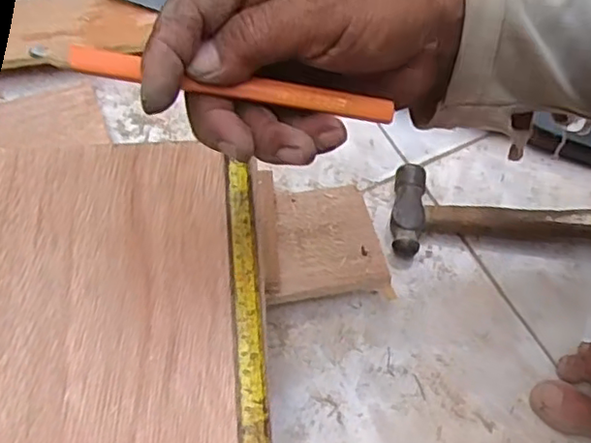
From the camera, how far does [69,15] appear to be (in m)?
0.564

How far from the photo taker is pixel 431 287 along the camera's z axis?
1.616 feet

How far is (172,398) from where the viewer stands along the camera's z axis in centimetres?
33.5

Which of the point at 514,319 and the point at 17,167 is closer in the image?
the point at 17,167

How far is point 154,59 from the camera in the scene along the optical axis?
0.246 metres

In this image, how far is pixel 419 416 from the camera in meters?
0.444

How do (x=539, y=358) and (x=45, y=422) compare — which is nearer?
(x=45, y=422)

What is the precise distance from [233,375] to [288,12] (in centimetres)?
19.5

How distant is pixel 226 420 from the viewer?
331 mm

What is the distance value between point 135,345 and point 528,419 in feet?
0.936

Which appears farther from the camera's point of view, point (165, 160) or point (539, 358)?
point (539, 358)

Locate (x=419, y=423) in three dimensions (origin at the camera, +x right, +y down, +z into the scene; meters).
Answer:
(0.088, 0.144, 0.441)

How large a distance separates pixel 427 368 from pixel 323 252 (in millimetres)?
116

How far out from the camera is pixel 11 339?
346mm

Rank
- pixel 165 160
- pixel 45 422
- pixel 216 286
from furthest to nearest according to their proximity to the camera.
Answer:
pixel 165 160, pixel 216 286, pixel 45 422

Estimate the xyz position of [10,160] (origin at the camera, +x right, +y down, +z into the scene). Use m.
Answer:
(-0.186, -0.040, 0.404)

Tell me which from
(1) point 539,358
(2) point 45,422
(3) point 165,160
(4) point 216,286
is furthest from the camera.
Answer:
(1) point 539,358

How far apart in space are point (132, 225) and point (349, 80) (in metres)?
0.176

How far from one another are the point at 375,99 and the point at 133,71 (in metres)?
0.111

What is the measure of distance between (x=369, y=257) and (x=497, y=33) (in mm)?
222

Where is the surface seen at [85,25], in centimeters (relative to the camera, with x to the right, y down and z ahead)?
(-19.0, -17.8, 56.1)

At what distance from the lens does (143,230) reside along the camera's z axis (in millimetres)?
384

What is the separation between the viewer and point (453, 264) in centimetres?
50.5
